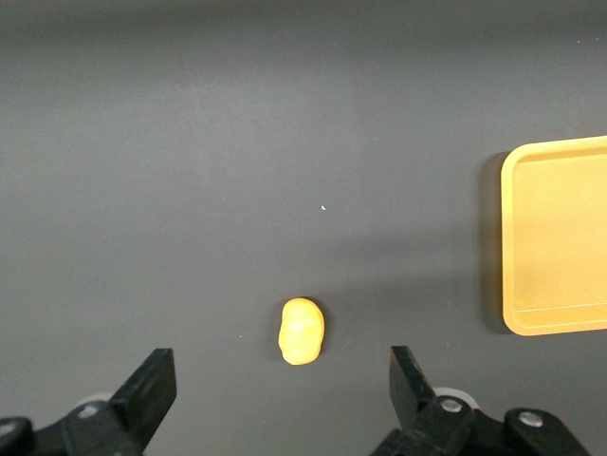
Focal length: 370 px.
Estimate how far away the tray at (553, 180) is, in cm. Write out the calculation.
Actual size ~ 26.2 cm
Edges: (554, 142), (554, 332)
Size in the image = 332 - 142 = 190 px
Depth = focal length * actual size / size in the image = 370 * 26.2 / 190 = 51.0 cm
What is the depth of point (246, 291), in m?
0.533
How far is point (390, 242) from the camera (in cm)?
51.8
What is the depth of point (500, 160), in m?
0.496
